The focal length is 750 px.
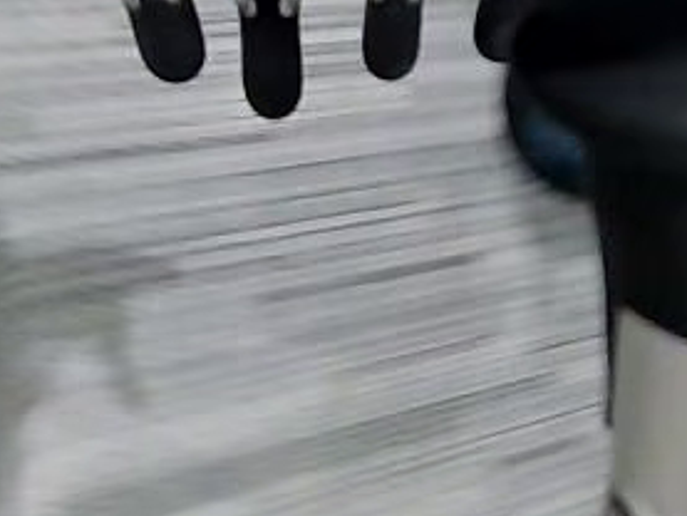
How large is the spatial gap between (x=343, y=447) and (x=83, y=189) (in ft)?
0.930

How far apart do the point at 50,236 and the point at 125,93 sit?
0.122m

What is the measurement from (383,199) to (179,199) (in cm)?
17.2

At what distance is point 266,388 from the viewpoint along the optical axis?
582mm

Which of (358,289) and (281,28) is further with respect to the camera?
(358,289)

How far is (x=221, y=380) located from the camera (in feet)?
1.867

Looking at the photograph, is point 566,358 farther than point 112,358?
Yes

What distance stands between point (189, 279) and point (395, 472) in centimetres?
23.1

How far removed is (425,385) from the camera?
0.631 meters

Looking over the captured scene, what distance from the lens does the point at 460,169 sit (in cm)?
66.4

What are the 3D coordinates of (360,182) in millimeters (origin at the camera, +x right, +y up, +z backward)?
(15, 65, -628)

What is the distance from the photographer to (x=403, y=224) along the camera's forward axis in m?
0.639

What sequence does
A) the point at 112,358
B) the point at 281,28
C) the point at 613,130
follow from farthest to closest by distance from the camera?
the point at 112,358 > the point at 281,28 > the point at 613,130

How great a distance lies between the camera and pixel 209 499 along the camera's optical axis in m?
0.558

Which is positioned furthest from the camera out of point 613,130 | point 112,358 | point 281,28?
point 112,358

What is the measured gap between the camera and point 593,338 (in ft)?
2.295

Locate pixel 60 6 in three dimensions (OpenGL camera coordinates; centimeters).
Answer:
(-21.1, 18.8, -55.0)

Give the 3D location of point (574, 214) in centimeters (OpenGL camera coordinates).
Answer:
(21.8, 4.2, -70.5)

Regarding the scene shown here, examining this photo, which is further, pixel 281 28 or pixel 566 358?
pixel 566 358

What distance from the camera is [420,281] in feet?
2.098

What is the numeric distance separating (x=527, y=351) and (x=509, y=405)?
0.051 meters

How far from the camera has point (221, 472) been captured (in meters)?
0.563

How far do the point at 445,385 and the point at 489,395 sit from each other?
0.146 ft
